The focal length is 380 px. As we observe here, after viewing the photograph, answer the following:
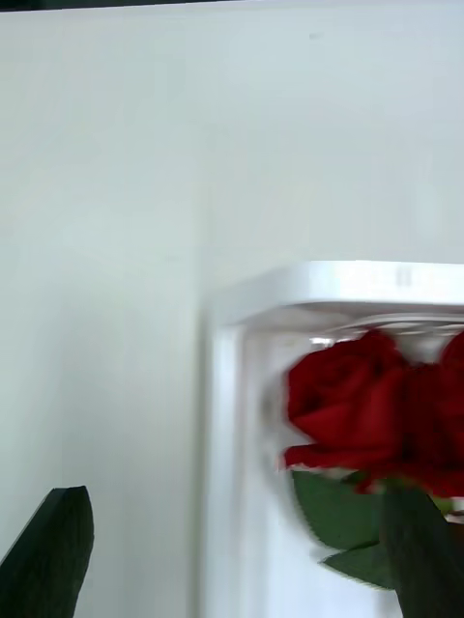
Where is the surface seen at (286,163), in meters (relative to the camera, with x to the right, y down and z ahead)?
(0.040, -0.097, 0.251)

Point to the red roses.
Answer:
[373,410]

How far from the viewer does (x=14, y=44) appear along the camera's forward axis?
0.254 m

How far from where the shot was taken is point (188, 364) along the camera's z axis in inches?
9.68

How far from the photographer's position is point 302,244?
0.818ft

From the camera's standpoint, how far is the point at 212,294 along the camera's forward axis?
248 millimetres

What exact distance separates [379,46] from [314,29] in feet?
0.149

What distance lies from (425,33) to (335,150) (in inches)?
4.04

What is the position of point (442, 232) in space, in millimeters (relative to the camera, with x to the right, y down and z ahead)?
(143, -52, 250)

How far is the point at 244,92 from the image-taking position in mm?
253

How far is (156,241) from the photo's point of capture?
0.818ft

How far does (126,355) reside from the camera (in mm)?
246

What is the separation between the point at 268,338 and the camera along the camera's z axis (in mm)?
241

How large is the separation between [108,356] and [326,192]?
179mm

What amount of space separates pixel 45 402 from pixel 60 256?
0.096 m
